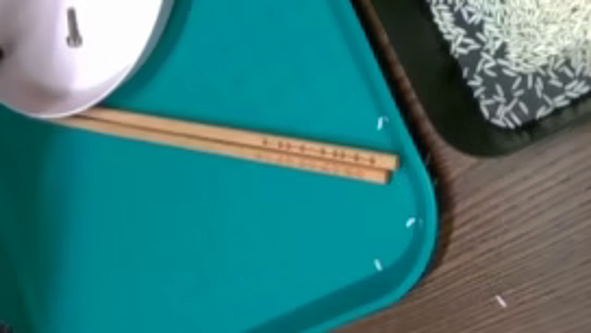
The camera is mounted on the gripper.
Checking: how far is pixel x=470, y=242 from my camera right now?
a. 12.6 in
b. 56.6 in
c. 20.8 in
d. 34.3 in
a

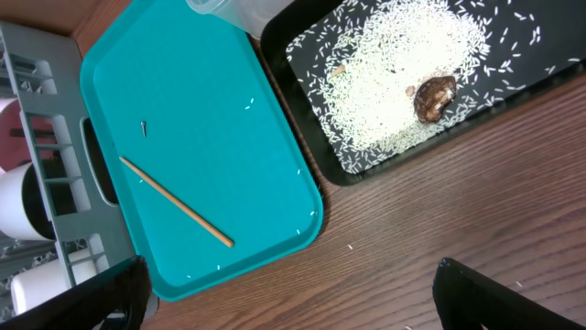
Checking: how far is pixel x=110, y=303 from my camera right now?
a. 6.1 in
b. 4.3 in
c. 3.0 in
c

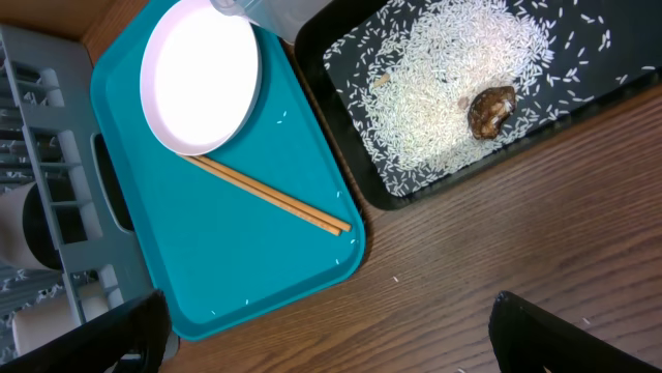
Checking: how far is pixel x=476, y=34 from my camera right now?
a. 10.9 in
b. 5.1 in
a

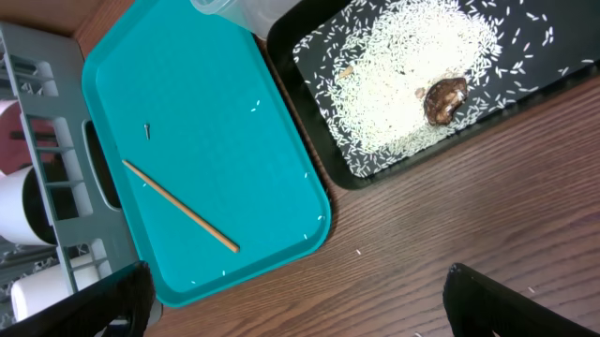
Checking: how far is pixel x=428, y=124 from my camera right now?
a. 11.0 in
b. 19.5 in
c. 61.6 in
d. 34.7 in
a

